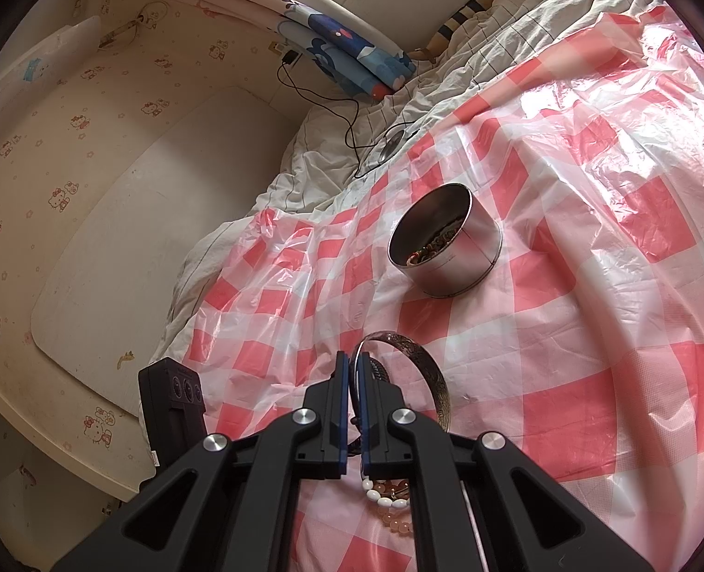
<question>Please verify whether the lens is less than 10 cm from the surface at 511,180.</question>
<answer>nope</answer>
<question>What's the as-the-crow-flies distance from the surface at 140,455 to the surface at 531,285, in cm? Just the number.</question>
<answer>93.7</answer>
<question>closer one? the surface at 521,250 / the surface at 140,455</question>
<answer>surface at 521,250</answer>
